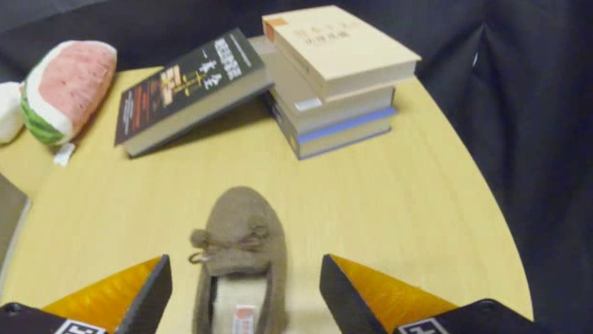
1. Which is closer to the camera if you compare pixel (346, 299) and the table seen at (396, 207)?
pixel (346, 299)
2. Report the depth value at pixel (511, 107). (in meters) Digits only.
0.695
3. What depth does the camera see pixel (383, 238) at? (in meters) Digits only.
0.333
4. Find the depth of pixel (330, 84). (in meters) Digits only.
0.365
